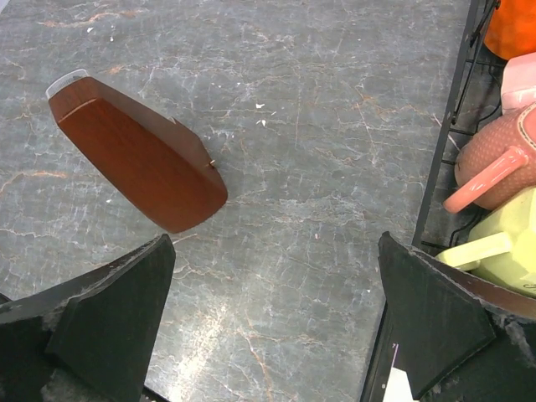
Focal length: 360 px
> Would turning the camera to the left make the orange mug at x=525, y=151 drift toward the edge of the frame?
Yes.
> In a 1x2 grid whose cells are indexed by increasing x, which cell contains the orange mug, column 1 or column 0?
Column 1.
